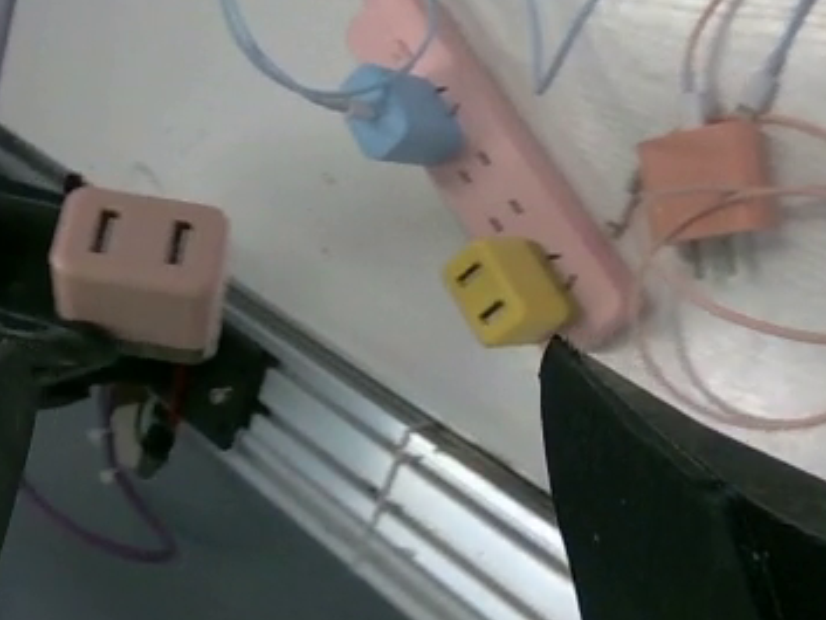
Prompt: For the gripper to line itself up with the pink power strip at column 501, row 186, does it need to move left or right? Format: JSON
Response: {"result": "right"}

Prompt: As seen in the frame, should the yellow plug at column 501, row 284 be carried up or down to reach the pink power strip at column 501, row 186? Format: JSON
Response: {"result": "up"}

Prompt: If the goal is to move the gripper toward the yellow plug at column 501, row 284, is the correct sideways direction left or right? Format: JSON
Response: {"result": "right"}

